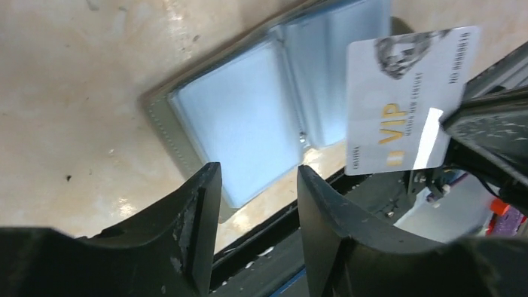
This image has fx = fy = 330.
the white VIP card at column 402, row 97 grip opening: 5.5 cm
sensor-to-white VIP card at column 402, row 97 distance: 15.3 cm
